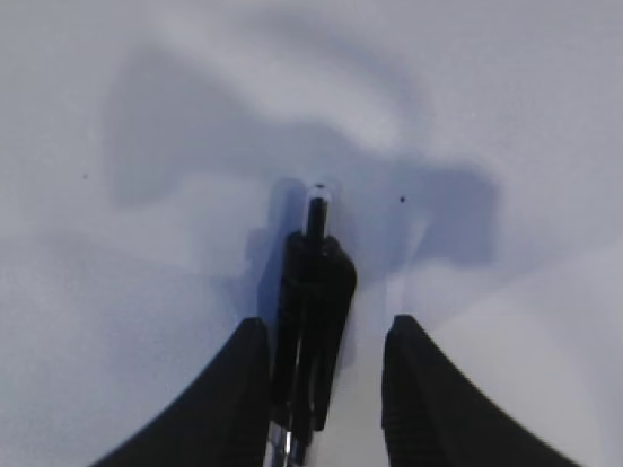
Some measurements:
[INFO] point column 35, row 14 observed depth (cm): 9.9
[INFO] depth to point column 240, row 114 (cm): 10.8
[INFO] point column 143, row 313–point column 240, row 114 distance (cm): 4.8
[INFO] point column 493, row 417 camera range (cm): 7.9
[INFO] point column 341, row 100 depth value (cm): 10.8
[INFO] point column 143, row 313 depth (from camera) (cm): 12.2
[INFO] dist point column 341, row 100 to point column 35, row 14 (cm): 5.7
